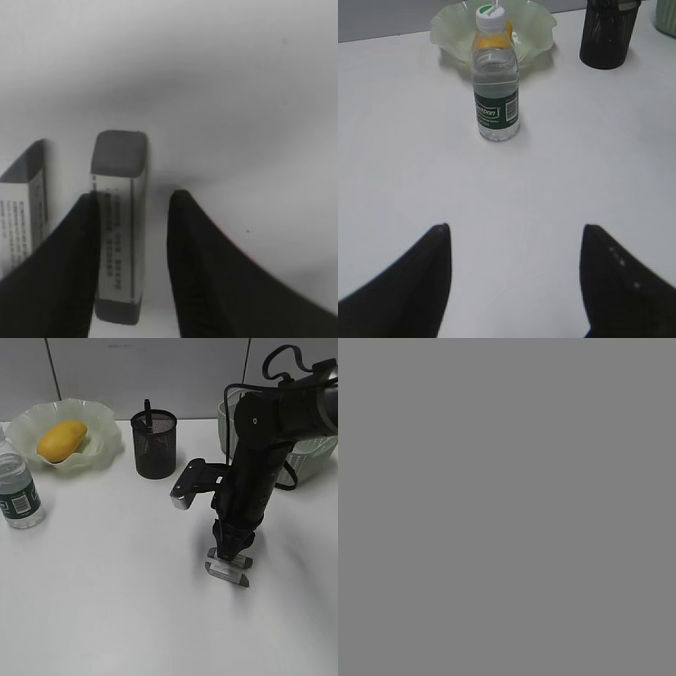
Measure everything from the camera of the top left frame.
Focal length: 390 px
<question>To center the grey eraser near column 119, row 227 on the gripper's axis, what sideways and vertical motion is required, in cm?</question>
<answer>left by 0.5, down by 0.1</answer>
